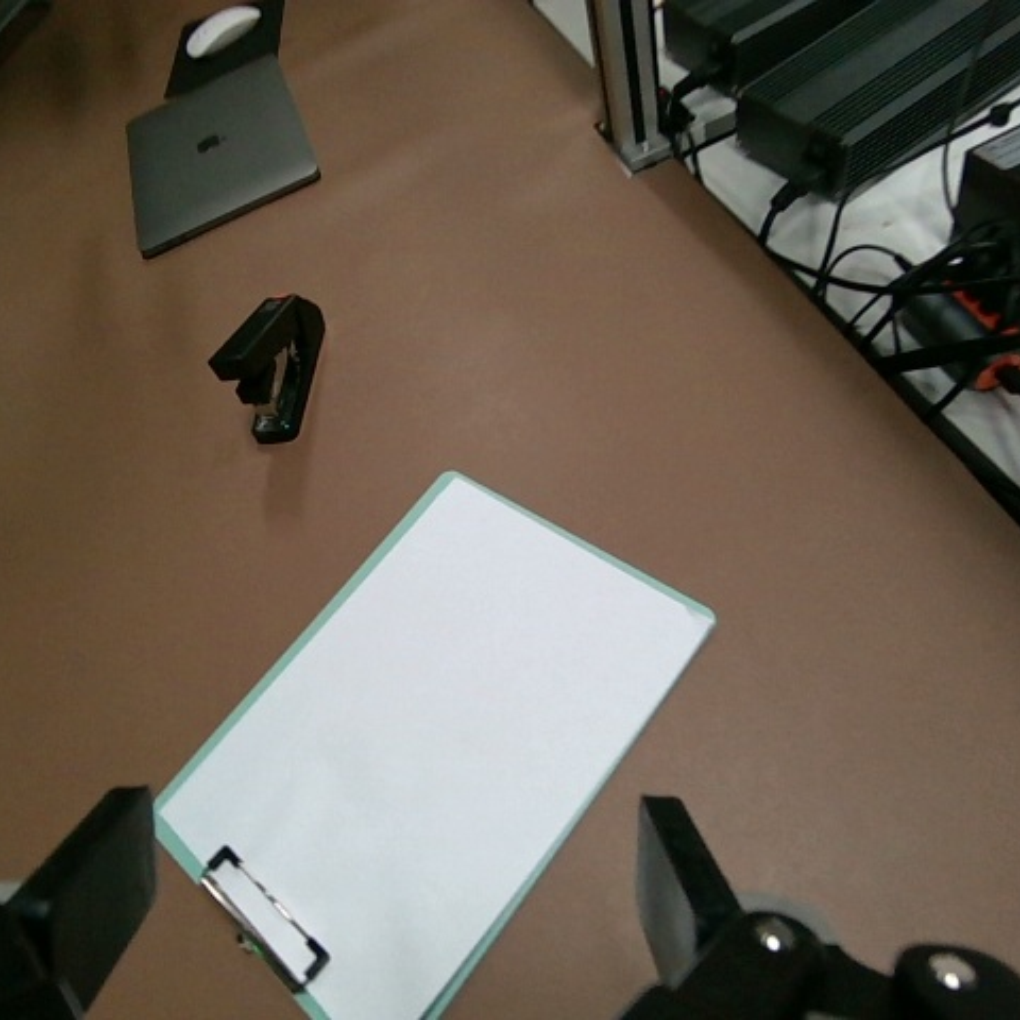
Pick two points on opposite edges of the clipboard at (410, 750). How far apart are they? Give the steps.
Actual span ≈ 30.1 cm
Edges: (269, 949), (566, 532)
Span in the image = √((566 - 269)² + (949 - 532)²) = 512 px
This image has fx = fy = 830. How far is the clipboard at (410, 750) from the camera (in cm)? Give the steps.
Depth = focal length × actual span / span in the image = 830 × 30.1 / 512 = 48.8 cm
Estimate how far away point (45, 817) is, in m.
0.535
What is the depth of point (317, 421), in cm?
67.0
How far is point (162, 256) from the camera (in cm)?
87.6
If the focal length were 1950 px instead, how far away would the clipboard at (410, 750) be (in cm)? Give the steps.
Depth = focal length × actual span / span in the image = 1950 × 30.1 / 512 = 114.6 cm
